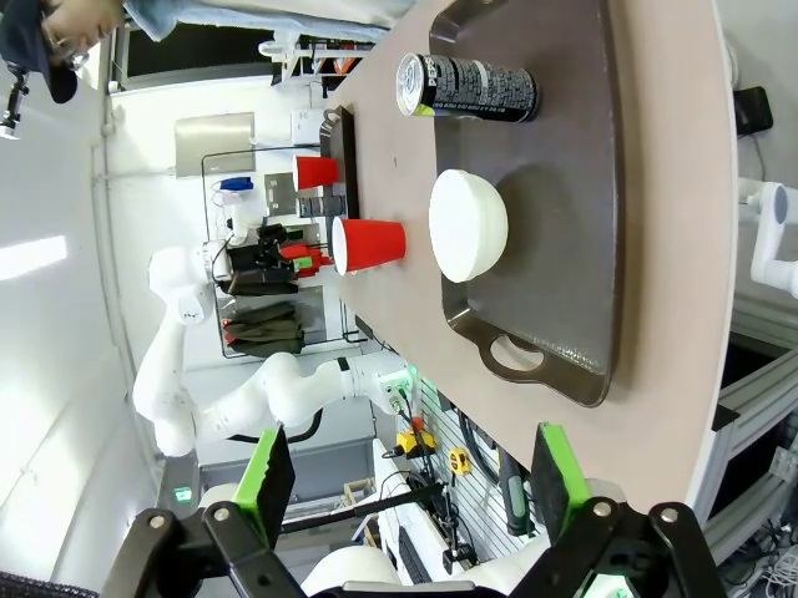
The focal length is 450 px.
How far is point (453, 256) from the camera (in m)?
0.441
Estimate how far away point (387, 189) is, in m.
0.791
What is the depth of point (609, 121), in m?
0.289
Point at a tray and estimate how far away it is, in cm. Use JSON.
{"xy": [550, 298], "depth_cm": 39.2}
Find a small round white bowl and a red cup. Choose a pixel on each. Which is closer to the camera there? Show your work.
Small round white bowl: pixel (466, 208), depth ~ 40.6 cm
Red cup: pixel (364, 243), depth ~ 70.9 cm
Compare the depths: 40.6 < 70.9
Answer: small round white bowl
